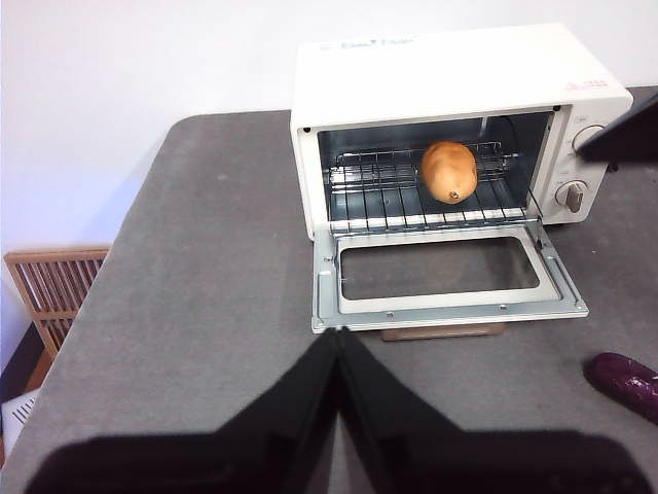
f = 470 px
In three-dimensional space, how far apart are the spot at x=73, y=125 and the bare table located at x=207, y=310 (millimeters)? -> They're about 631 millimeters apart.
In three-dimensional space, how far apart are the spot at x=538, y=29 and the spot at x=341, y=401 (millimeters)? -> They're about 646 millimeters apart.
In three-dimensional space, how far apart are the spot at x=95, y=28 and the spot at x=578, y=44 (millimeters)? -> They're about 777 millimeters apart.
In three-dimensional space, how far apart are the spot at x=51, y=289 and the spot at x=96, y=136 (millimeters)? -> They're about 584 millimeters apart.
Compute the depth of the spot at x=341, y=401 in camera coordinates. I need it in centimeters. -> The depth is 11.2 centimeters.
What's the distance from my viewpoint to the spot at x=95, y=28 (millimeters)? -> Depth: 828 millimeters.
